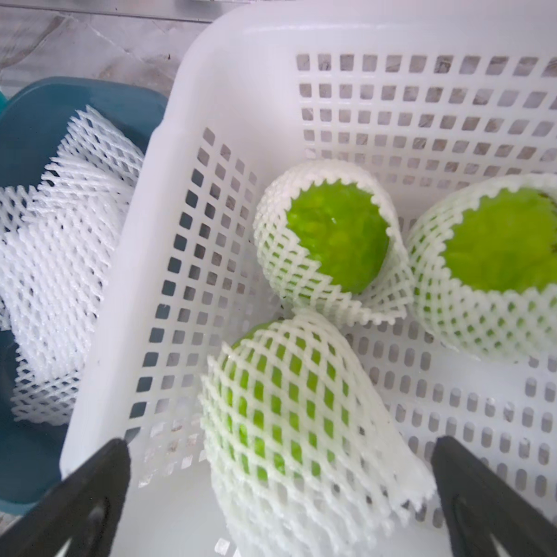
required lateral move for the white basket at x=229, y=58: Left
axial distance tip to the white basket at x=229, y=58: 108 millimetres
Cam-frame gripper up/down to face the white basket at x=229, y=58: Up
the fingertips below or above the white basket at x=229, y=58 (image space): Below
